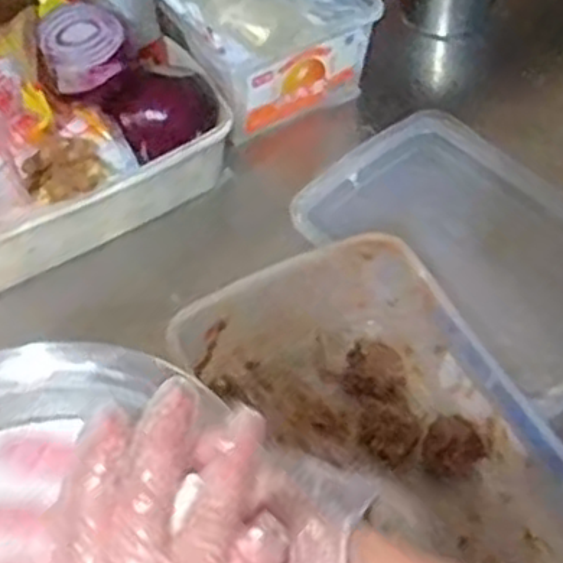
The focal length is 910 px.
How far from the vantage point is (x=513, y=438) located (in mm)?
691

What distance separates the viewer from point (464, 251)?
2.876 feet

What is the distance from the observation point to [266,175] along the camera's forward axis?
3.168 ft

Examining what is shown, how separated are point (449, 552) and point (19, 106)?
0.53m

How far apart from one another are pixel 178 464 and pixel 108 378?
258 millimetres

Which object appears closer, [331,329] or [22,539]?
[22,539]

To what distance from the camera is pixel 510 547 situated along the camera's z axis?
2.245ft

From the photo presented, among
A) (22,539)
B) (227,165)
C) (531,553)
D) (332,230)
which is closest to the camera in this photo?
(22,539)

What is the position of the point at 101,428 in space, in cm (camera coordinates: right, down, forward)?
(-7.4, 5.9, 39.1)

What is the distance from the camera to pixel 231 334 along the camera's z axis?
762mm

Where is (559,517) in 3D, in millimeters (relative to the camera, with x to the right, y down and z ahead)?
(196, 164, 662)

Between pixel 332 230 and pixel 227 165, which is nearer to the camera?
pixel 332 230

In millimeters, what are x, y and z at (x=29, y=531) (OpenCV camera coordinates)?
(-117, 115, 447)

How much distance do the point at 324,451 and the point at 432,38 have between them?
0.56m

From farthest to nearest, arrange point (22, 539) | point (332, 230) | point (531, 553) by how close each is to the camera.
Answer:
point (332, 230) → point (531, 553) → point (22, 539)

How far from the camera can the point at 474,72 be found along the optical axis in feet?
3.62

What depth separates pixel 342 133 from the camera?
1036 millimetres

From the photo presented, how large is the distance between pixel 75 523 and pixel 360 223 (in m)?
0.54

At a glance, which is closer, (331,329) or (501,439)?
(501,439)

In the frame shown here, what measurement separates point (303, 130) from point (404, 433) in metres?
0.41

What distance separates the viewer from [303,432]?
0.75m

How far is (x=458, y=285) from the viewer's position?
0.85 meters

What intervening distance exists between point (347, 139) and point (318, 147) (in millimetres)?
43
